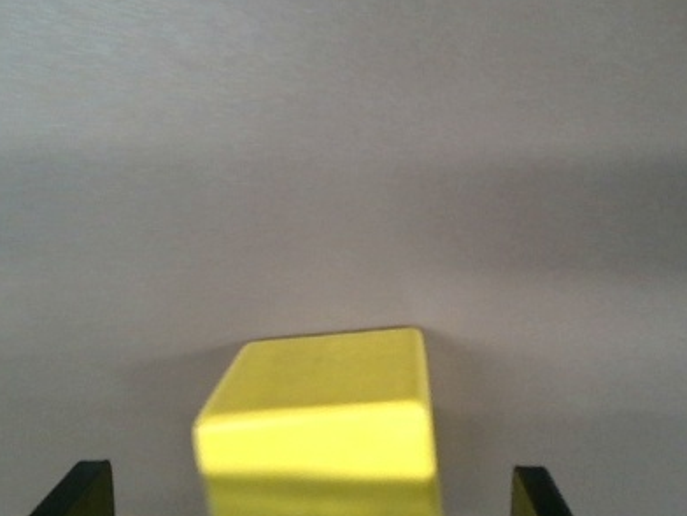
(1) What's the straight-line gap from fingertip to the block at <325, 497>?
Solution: 2.0 cm
